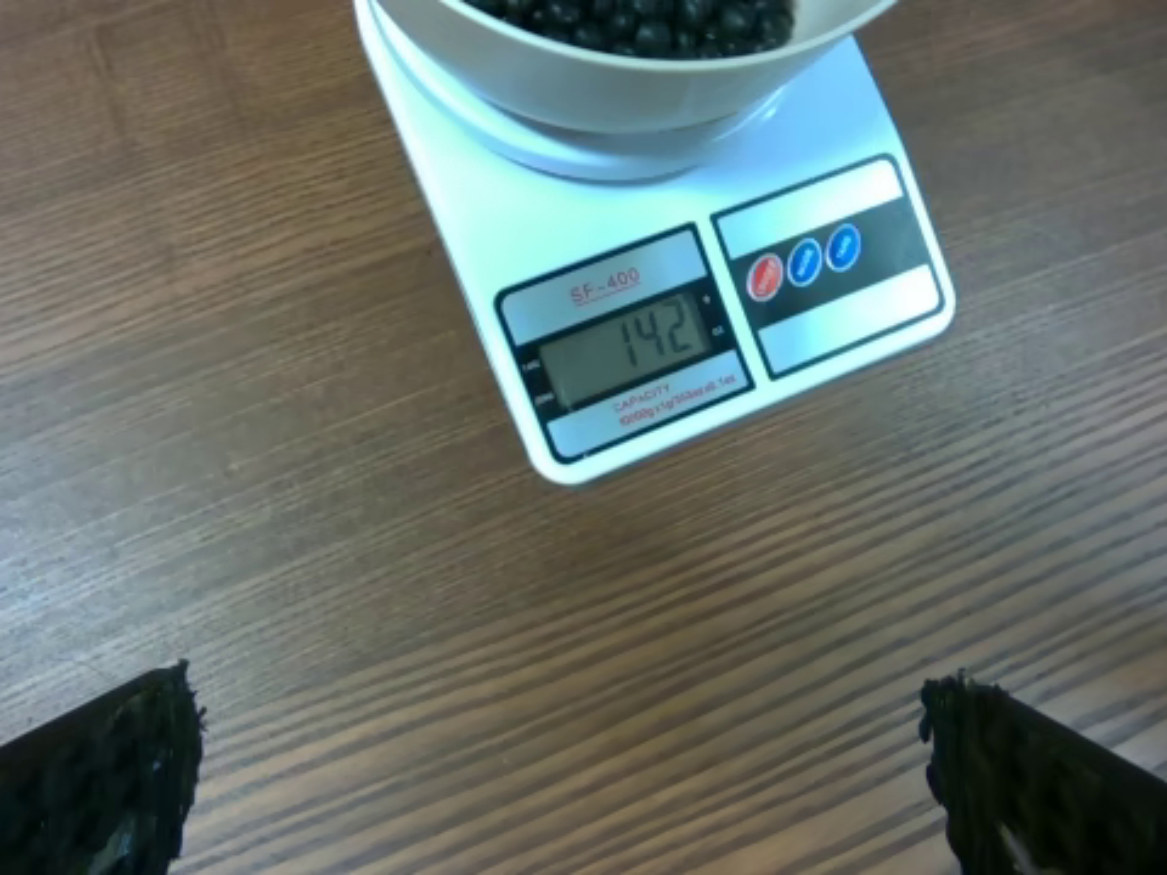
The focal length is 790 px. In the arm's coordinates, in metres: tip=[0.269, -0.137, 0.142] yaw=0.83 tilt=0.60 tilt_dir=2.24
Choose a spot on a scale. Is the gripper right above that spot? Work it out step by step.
Scale: pixel (871, 147)
Spot straight below the gripper: (524, 612)
Gap right in the picture ≈ 0.109 m
Gap up in the picture ≈ 0.149 m
Picture right, in the arm's axes = (cos(yaw), sin(yaw)) = (cos(0.83), sin(0.83)) = (0.675, 0.738)
Picture up, in the arm's axes = (-sin(yaw), cos(yaw)) = (-0.738, 0.675)
Move = gap right × picture right + gap up × picture up = 0.109 × (0.675, 0.738) + 0.149 × (-0.738, 0.675) = (-0.036, 0.181) m
Target = tip + move = (0.269, -0.137) + (-0.036, 0.181) = (0.233, 0.044) m
Distance to move = √((-0.036)² + 0.181²) = 0.185 m
Lined up (within 0.02 m)? 0.185 ≥ 0.02, so no
